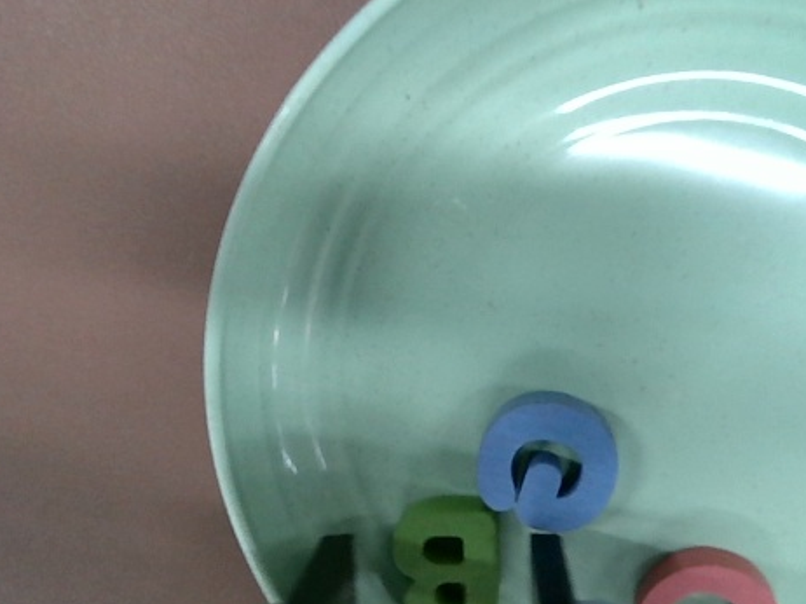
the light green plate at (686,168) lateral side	right
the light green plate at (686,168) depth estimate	5.5 inches
